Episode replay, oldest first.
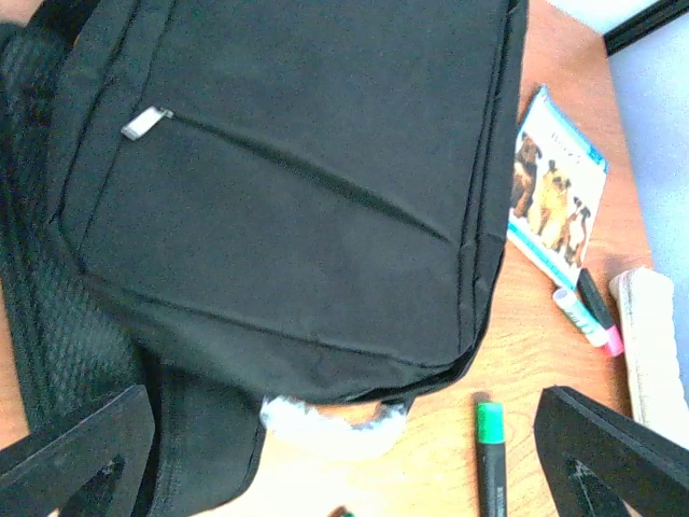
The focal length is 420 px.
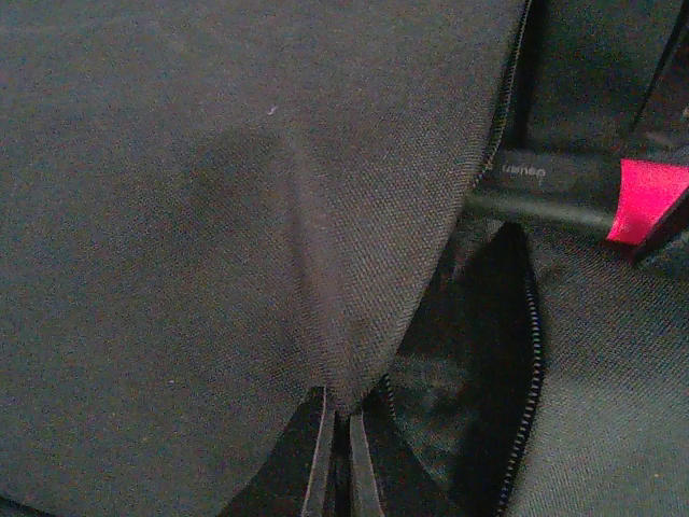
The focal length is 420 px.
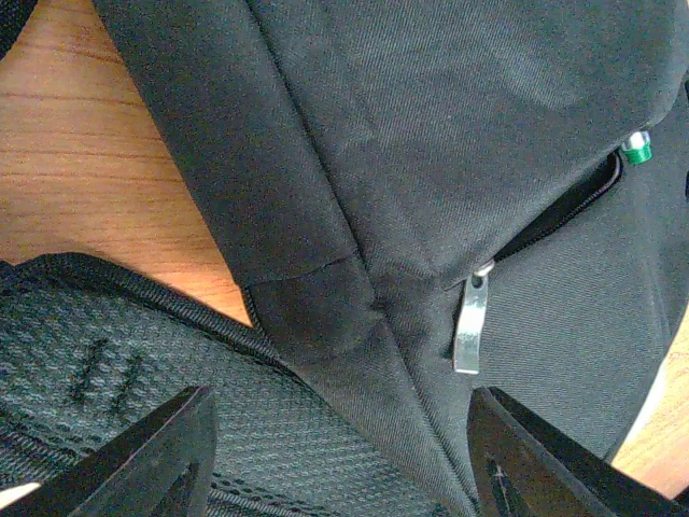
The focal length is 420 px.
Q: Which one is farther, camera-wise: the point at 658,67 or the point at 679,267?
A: point at 679,267
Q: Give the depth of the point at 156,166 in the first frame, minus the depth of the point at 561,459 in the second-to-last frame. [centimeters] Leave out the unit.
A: 11.1
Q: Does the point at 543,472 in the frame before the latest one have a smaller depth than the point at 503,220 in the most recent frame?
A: Yes
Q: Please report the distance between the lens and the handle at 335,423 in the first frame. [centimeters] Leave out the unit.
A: 23.6
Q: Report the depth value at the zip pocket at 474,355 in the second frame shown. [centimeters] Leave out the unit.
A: 12.1
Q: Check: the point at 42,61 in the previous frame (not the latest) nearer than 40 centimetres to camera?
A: Yes
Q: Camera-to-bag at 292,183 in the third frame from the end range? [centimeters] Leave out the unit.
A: 25.4
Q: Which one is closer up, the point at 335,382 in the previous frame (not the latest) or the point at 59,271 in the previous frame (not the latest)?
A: point at 335,382 in the previous frame (not the latest)
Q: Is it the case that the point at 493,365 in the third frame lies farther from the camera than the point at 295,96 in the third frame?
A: Yes
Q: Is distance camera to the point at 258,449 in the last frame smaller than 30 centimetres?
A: Yes
